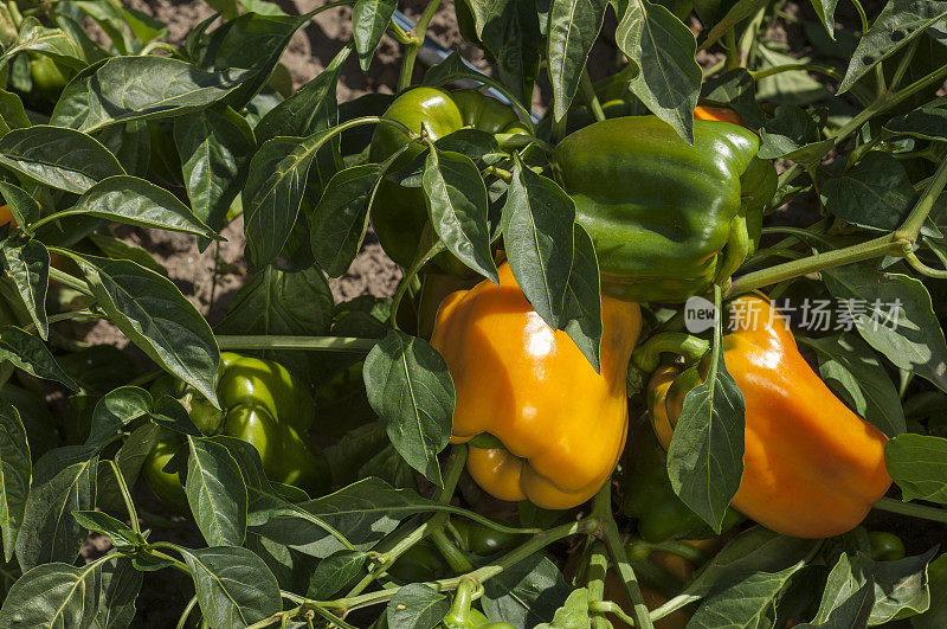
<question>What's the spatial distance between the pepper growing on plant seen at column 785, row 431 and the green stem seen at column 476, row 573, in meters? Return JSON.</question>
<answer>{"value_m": 0.143}</answer>
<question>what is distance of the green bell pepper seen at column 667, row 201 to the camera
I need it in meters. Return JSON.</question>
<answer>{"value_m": 0.548}</answer>
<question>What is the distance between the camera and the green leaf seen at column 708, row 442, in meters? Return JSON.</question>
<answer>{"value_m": 0.528}</answer>
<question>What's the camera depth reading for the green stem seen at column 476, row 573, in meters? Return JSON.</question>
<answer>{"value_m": 0.565}</answer>
